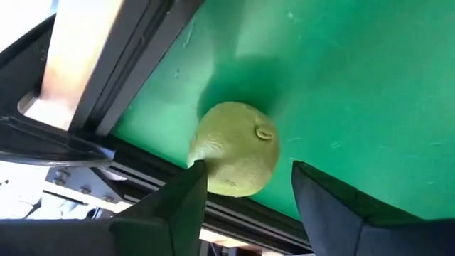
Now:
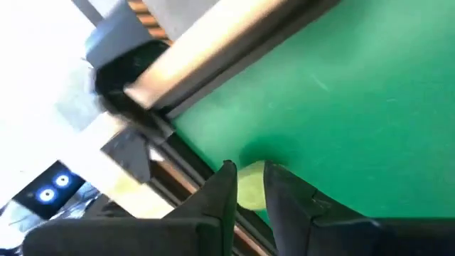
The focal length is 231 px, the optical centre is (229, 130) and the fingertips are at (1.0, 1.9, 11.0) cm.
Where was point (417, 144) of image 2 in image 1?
out of view
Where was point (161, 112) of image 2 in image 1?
[90, 128]
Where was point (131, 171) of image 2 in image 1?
[94, 195]
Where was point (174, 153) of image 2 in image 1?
[130, 170]
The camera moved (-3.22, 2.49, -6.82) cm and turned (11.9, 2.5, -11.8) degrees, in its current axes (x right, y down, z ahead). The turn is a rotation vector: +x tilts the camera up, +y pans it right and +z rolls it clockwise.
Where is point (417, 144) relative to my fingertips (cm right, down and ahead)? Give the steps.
In image 1: out of view, so can't triangulate
Depth by eye ≈ 17.7 cm
Right of the camera ≈ 14.6 cm
Down from the camera ≈ 1.1 cm
Offset = (right, down, depth) − fingertips = (14.6, 1.1, 17.7) − (1.0, 1.9, 11.0) = (13.6, -0.8, 6.7) cm
Between the fingers? no
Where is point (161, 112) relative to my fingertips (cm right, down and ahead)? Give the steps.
In image 1: (90, 128)
Lens distortion: small
Corrected for the turn = (90, 128) rotated by (-11.9, -2.5, 11.8) degrees = (73, 146)
Shift in x = 73 − 161 = -88 px
Pixels from centre = 73 − 229 = -156 px
Depth = (focal length × move right − pixels from centre × move ahead) ÷ shift = (231 × (-3.22) − (-156) × (-6.82)) ÷ (-88) = (-743.82 − 1063.92) ÷ (-88) = -1807.74 ÷ (-88) = 20.5 cm
Right of the camera = (x − centre x) × depth ÷ focal length = (161 − 229) × 20.5 ÷ 231 = -6.0 cm
Down from the camera = (y − centre y) × depth ÷ focal length = (112 − 130) × 20.5 ÷ 231 = -1.6 cm
Offset = (right, down, depth) − fingertips = (-6.0, -1.6, 20.5) − (1.0, 1.9, 11.0) = (-7.0, -3.5, 9.5) cm
Between the fingers? no
